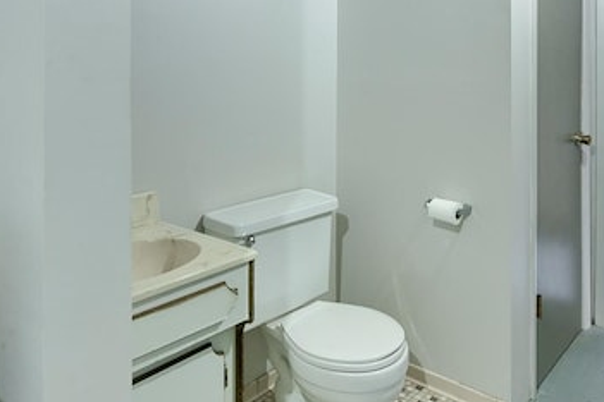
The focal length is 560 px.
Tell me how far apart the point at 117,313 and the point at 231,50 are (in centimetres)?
132

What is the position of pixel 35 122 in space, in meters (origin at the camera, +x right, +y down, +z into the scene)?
(-0.40, -0.12, 0.88)

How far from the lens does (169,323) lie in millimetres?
1410

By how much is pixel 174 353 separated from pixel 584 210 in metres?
2.03

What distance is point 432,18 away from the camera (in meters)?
2.11

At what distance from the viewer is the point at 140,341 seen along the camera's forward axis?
135 centimetres

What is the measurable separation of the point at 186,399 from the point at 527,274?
132 cm

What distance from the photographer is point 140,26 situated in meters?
1.83

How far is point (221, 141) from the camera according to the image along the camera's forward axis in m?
2.12

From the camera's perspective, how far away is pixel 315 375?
1.84 m

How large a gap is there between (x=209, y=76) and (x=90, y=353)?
1.28m

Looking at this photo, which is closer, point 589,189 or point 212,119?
point 212,119

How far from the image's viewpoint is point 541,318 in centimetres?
225

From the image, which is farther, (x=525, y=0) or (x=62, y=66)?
(x=525, y=0)

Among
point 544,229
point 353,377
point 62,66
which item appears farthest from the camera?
point 544,229

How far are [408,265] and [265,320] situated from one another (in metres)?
0.67

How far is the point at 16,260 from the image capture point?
3.14 feet

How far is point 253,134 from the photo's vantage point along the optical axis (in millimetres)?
2223

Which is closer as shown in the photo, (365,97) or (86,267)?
(86,267)

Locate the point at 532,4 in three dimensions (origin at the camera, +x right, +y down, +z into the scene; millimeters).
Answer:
(871, -743, 1970)

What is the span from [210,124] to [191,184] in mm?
229

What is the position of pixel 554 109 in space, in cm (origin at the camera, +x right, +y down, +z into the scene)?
(106, -39, 223)

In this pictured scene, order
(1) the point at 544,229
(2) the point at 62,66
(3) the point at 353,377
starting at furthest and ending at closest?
(1) the point at 544,229
(3) the point at 353,377
(2) the point at 62,66
